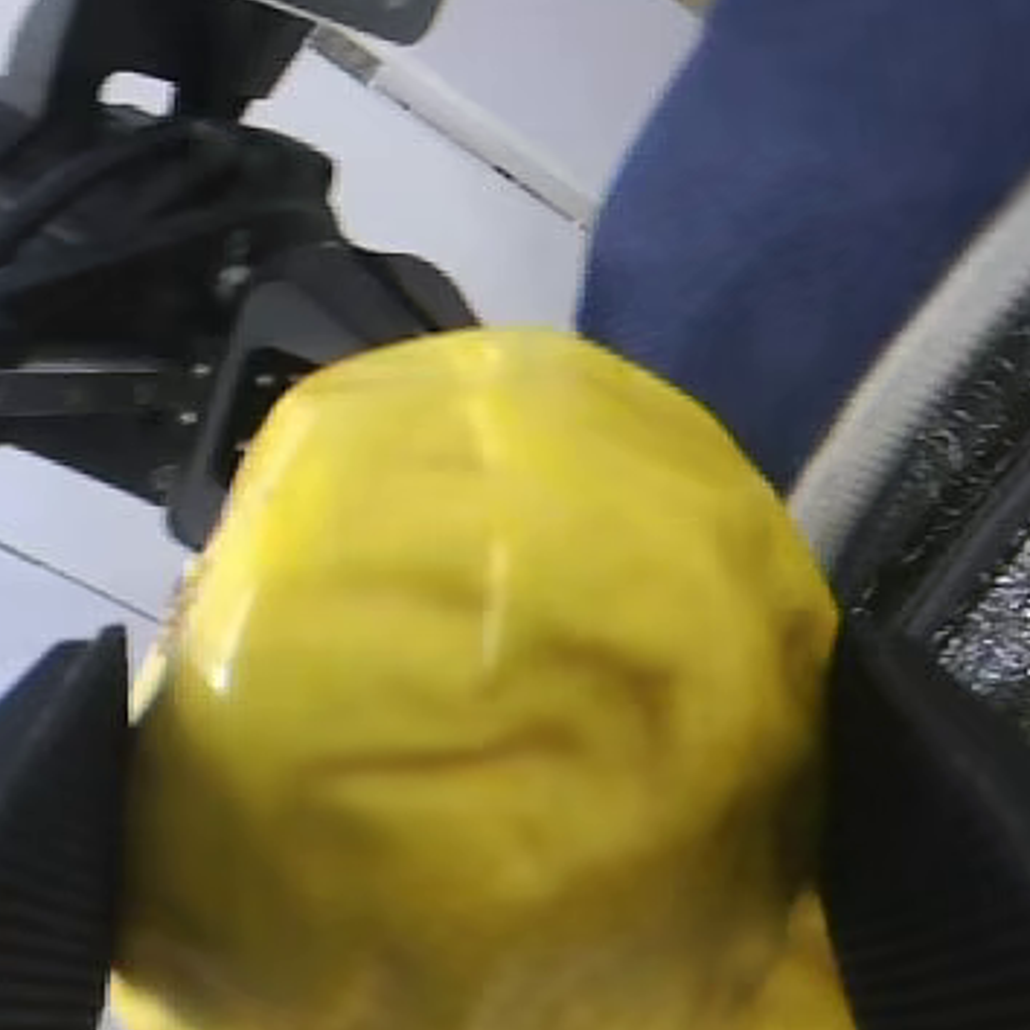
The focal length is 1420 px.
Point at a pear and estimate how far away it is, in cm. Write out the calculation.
Location: (484, 938)
Endpoints: (151, 706), (817, 772)
Size in the image = sqrt((817 - 151)**2 + (772 - 706)**2) = 669 px
Real size ~ 5.2 cm
Depth = focal length * real size / size in the image = 1420 * 5.2 / 669 = 11.0 cm
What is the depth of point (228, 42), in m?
0.282
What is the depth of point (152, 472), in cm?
25.3
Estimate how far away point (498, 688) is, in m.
0.100
